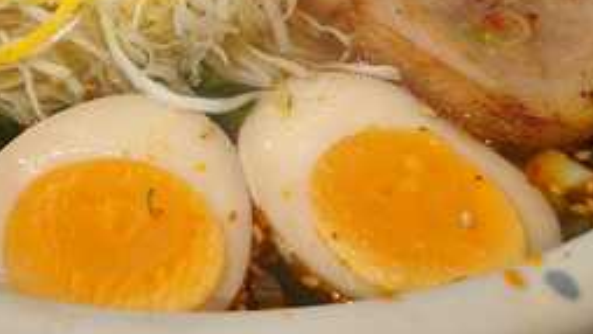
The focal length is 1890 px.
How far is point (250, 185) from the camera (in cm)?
33.2
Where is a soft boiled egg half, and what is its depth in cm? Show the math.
Location: (384, 190)
Edge pixels: (239, 134), (549, 248)
Apparent size = sqrt((549 - 239)**2 + (248 - 134)**2) = 330 px
Physical size ~ 5.7 cm
Distance = focal length * physical size / apparent size = 1890 * 5.7 / 330 = 32.6 cm
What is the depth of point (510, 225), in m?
0.319
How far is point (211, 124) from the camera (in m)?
0.338
